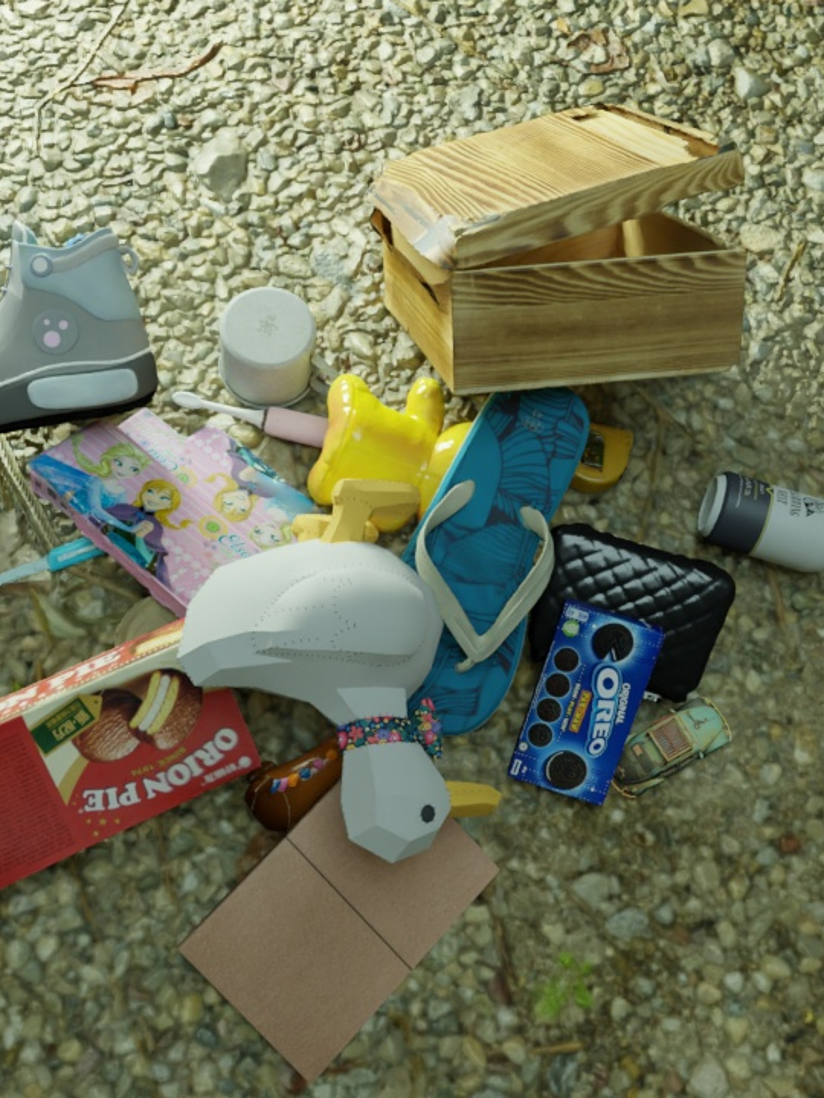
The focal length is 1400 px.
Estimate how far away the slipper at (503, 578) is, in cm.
108.0
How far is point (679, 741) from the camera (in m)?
1.102
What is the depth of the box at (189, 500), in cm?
111.7
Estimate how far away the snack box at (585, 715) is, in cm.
109.6
